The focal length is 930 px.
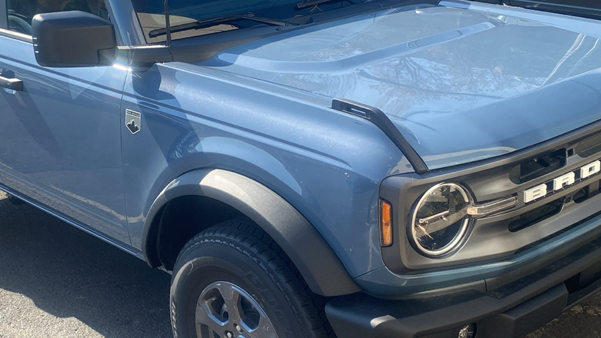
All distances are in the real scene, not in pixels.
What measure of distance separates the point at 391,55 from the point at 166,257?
1173mm

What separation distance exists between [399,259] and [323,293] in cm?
26

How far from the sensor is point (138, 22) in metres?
3.59

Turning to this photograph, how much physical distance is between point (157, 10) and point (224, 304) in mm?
1198

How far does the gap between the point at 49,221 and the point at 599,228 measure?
355 centimetres

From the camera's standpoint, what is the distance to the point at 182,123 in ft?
10.7

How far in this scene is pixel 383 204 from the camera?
2683 mm

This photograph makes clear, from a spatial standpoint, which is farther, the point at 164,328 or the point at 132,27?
the point at 164,328

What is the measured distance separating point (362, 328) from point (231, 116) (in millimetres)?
849

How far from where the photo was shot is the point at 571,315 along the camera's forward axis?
4165 millimetres

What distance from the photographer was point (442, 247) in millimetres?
2804

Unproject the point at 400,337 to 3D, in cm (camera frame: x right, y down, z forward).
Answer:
(29, 49, 271)

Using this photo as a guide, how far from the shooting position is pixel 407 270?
2.76 metres

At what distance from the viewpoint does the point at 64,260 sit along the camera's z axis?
5.05m

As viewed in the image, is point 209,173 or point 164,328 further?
point 164,328

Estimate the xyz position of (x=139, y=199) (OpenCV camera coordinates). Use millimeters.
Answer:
(-613, 115, 3543)

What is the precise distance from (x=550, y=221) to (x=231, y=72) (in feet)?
4.02

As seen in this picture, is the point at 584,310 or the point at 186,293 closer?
the point at 186,293

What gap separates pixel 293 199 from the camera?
2.91 metres

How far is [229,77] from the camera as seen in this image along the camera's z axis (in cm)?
328

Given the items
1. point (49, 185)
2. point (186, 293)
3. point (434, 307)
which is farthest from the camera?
point (49, 185)

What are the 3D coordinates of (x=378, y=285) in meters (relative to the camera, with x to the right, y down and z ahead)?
(0.23, 0.35, 2.80)

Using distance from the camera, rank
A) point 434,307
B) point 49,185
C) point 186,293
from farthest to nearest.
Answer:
point 49,185 > point 186,293 > point 434,307
